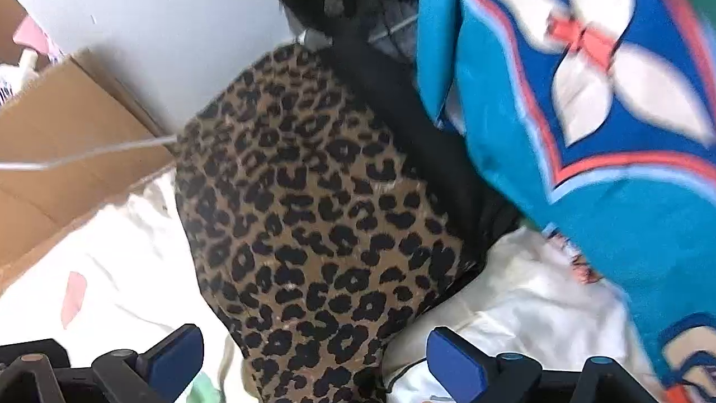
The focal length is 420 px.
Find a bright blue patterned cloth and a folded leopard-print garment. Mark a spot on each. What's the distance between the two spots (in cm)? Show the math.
Bright blue patterned cloth: pixel (606, 89), depth ≈ 16.5 cm
Folded leopard-print garment: pixel (316, 235), depth ≈ 31.5 cm
Offset in the image plane ≈ 16.5 cm
Depth offset = 31.5 - 16.5 = 15.0 cm
Distance = √(offset in the image plane² + depth offset²) = √(16.5² + 15.0²) = 22.3 cm
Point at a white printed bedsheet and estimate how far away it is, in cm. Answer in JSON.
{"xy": [511, 295], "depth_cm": 31.2}
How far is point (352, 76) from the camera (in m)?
0.399
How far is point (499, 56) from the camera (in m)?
0.232
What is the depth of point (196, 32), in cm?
38.4
